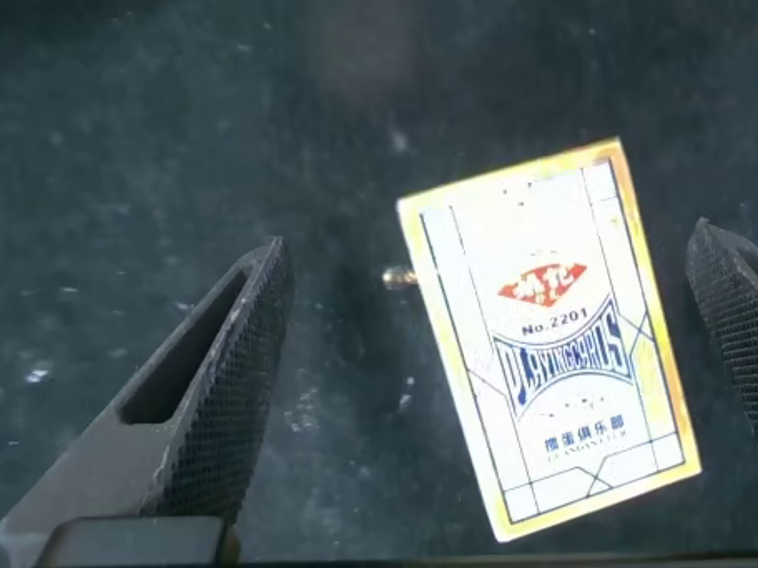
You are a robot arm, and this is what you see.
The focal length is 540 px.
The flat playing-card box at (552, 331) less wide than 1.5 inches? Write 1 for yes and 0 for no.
0

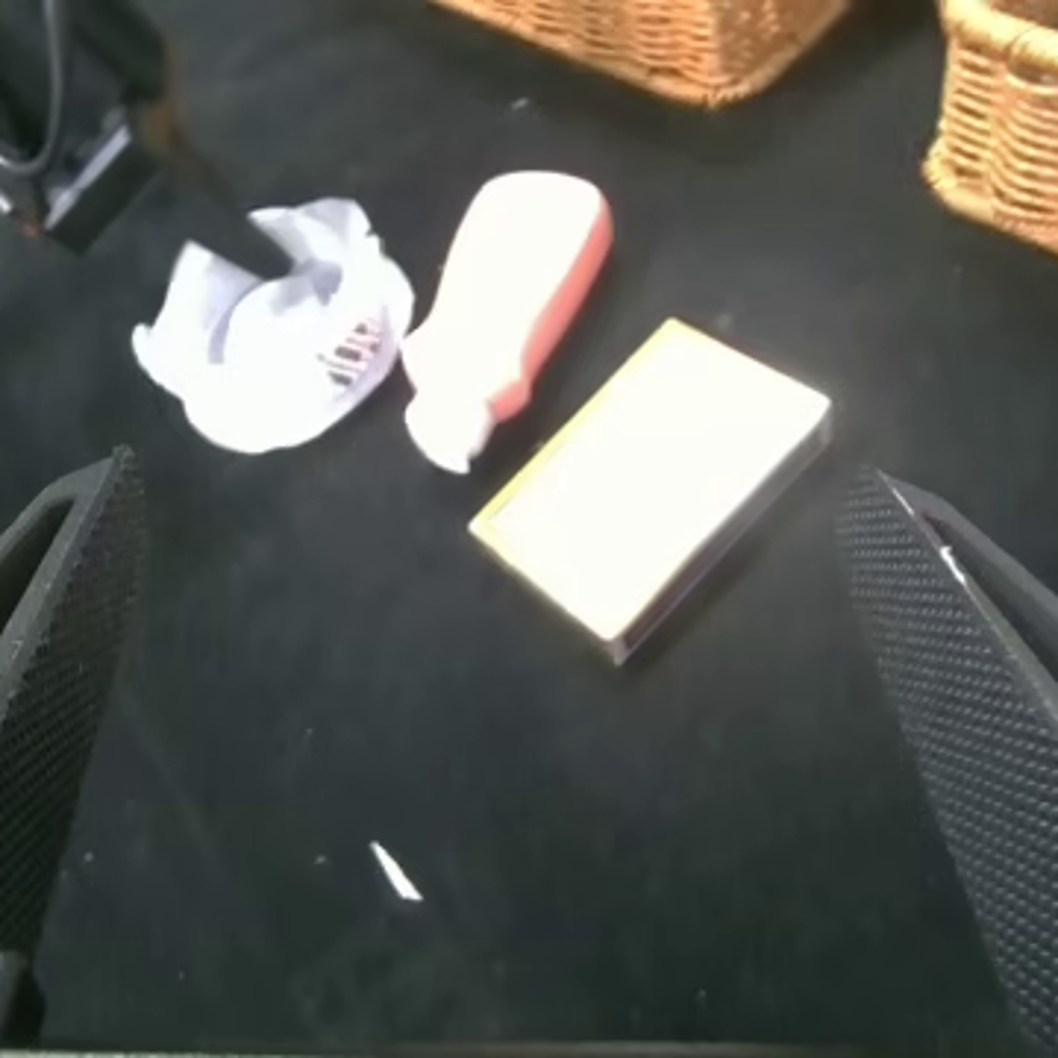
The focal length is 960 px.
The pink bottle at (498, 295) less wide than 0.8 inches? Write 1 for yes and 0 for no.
0

